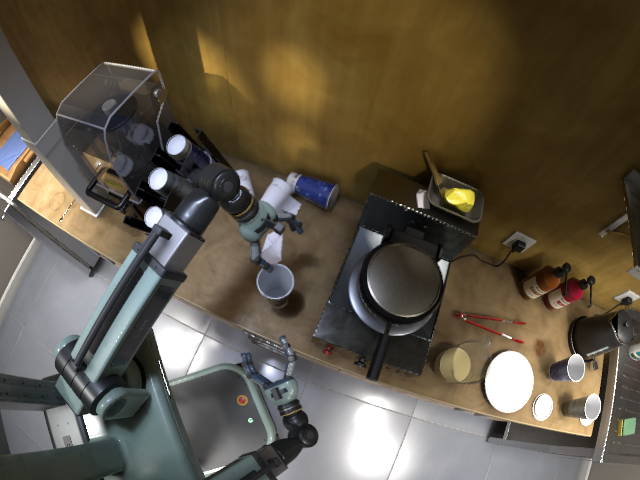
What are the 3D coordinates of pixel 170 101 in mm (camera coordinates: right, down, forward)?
(-505, -468, 978)

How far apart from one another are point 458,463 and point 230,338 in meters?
1.466

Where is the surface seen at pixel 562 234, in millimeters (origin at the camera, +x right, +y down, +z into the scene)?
(719, -16, 803)

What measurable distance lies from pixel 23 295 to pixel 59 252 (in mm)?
745

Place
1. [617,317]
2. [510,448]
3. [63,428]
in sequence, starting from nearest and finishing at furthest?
[63,428], [617,317], [510,448]

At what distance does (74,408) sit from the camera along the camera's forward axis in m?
0.462

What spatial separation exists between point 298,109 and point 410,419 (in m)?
1.598

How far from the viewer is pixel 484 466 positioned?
144.2 centimetres

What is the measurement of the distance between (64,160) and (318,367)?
147.8 cm

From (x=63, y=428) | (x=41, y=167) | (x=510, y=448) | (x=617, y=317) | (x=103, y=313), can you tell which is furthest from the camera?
(x=510, y=448)

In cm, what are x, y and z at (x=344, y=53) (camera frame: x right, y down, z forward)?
(5.2, -39.8, 63.1)

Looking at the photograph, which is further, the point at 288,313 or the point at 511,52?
the point at 288,313

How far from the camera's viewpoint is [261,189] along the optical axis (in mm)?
1093

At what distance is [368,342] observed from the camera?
79.6 centimetres

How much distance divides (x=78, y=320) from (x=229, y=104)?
1.659 metres

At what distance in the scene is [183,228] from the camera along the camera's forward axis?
1.731ft

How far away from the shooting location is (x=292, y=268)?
98.4 centimetres

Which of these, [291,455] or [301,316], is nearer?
[291,455]

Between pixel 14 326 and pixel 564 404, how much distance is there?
2990 millimetres

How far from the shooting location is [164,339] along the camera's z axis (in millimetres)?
1640

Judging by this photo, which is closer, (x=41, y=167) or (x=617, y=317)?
(x=617, y=317)

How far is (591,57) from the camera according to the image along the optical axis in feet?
1.280

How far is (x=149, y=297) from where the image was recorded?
0.506m
